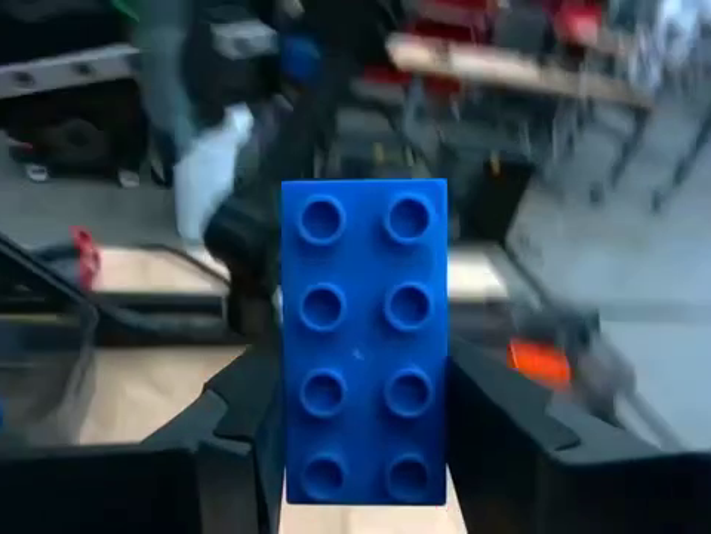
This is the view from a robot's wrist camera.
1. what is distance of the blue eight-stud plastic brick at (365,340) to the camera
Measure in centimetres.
8.5
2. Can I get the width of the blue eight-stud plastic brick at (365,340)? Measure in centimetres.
2.9
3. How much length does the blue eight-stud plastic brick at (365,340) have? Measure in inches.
2.3
